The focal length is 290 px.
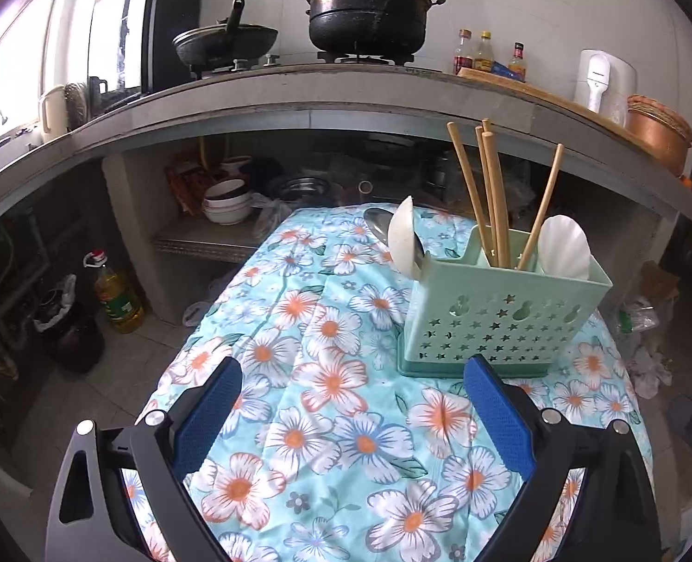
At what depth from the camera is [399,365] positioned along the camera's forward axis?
0.283 metres

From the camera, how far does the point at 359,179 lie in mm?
828

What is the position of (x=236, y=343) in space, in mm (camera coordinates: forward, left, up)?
(274, 113, -64)

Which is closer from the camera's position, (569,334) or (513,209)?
(569,334)

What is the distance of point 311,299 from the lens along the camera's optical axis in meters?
0.334

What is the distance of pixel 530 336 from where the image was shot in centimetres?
22.7

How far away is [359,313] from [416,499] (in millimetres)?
205

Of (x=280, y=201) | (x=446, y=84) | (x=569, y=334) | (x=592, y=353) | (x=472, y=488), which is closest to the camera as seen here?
(x=472, y=488)

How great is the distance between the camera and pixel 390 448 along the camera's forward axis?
0.683ft

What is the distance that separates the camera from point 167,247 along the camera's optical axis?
76.6 centimetres

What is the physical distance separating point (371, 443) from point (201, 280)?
1037 millimetres

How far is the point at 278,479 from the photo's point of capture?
0.179 metres

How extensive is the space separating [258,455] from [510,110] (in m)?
0.552

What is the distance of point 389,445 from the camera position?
0.210m

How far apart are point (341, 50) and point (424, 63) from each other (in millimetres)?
415

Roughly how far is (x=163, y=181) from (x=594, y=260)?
105.3 centimetres

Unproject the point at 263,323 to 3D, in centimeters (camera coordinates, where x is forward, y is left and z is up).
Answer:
(30.7, 9.3, -4.7)

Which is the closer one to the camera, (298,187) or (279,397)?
(279,397)

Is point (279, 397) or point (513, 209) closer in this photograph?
point (279, 397)

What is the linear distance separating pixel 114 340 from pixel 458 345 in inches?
48.40

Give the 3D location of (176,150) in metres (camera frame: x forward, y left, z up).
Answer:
(0.769, 0.579, 0.443)

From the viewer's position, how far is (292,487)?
17.4cm

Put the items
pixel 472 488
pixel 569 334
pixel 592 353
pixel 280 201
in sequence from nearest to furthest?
pixel 472 488
pixel 569 334
pixel 592 353
pixel 280 201
